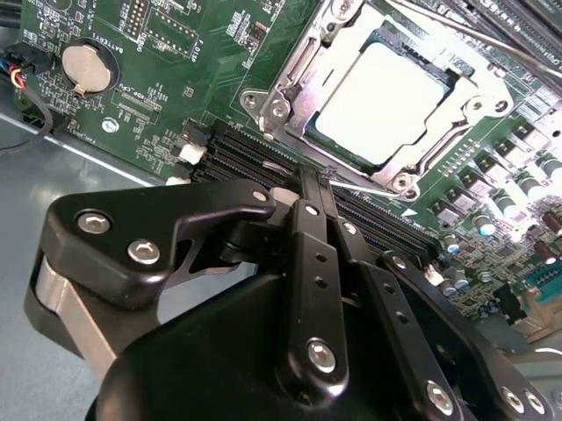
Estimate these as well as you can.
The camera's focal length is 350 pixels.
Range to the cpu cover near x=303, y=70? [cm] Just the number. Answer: 14.0
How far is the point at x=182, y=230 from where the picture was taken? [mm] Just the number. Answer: 86
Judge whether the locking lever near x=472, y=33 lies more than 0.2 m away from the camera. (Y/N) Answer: N
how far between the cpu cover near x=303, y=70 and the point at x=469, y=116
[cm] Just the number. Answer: 7.4
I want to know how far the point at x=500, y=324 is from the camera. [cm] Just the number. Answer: 22.3
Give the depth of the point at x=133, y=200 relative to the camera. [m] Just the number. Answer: 0.083
